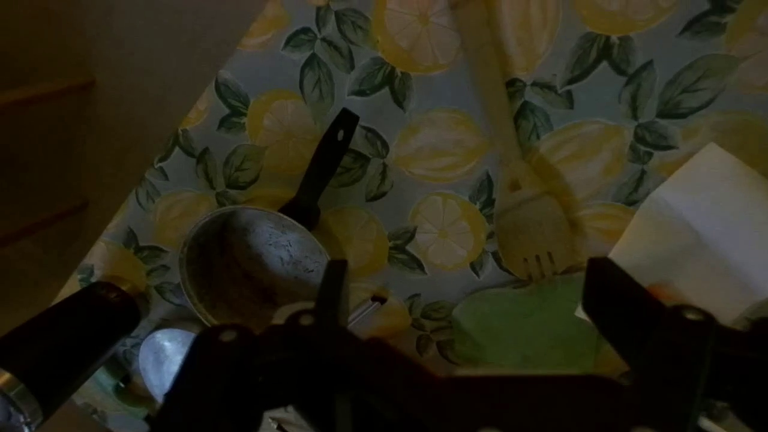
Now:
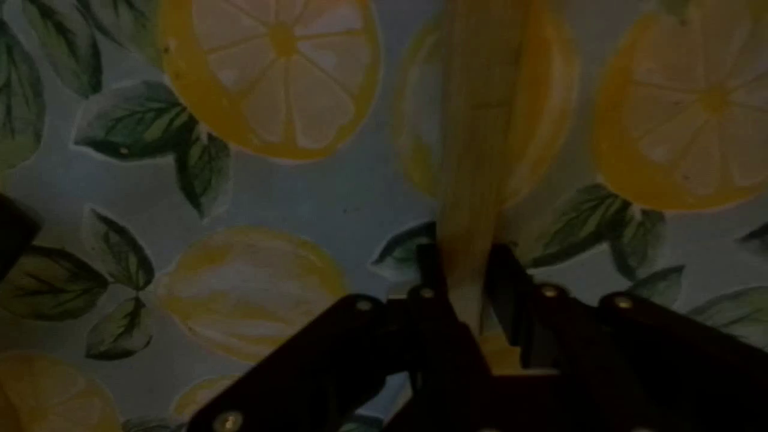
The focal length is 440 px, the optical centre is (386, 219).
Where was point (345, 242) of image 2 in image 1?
[472, 103]
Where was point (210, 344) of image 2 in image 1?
[420, 178]
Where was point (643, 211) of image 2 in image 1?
[618, 37]
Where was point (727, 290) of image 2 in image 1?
[683, 64]
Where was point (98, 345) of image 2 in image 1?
[370, 193]
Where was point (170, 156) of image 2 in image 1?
[386, 87]
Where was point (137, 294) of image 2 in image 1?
[383, 160]
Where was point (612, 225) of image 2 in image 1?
[605, 50]
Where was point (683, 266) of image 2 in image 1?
[652, 60]
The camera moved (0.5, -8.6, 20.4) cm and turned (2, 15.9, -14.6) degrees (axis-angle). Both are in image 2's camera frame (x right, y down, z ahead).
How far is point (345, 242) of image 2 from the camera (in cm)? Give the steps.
Same point in image 1: (472, 103)
Lens distortion: small
Corrected for the turn = (472, 103) rotated by (-2, -15.9, 14.6) degrees = (374, 131)
Disparity in y = 131 - 242 = -111 px
Pixels from centre = 131 - 219 = -88 px
Depth = (focal length × move down - pixels from centre × move ahead) / disparity = (440 × (-8.6) - (-88) × 20.4) / (-111) = (-3784 - (-1795.2)) / (-111) = -1988.8 / (-111) = 17.9 cm
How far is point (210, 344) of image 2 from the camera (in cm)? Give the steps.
Same point in image 1: (420, 178)
Lens distortion: small
Corrected for the turn = (420, 178) rotated by (-2, -15.9, 14.6) degrees = (306, 187)
Disparity in y = 187 - 344 = -157 px
Pixels from centre = 187 - 219 = -32 px
Depth = (focal length × move down - pixels from centre × move ahead) / disparity = (440 × (-8.6) - (-32) × 20.4) / (-157) = (-3784 - (-652.8)) / (-157) = -3131.2 / (-157) = 19.9 cm
